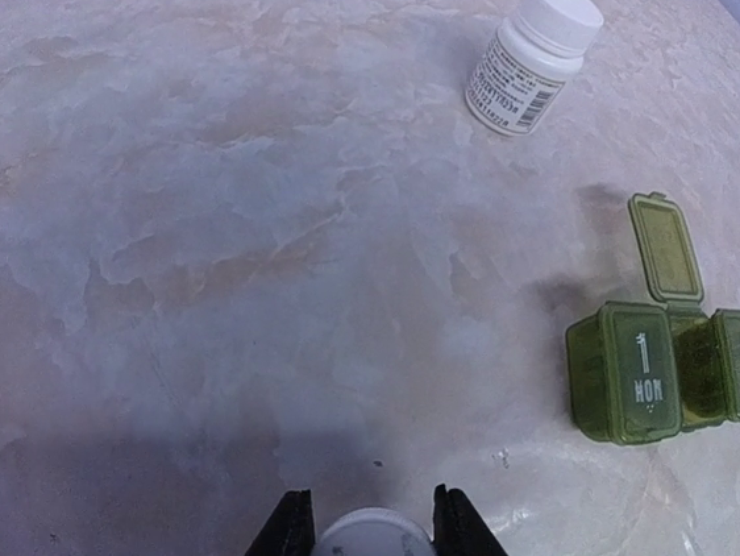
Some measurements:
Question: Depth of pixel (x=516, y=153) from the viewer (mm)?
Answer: 172 millimetres

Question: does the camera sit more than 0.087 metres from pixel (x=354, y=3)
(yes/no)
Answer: Yes

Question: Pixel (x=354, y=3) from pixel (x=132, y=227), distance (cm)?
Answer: 14.5 centimetres

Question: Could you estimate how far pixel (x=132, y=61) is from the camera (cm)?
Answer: 15.3 centimetres

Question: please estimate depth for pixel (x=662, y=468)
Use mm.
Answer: 131 millimetres

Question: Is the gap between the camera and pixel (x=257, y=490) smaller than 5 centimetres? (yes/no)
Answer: No

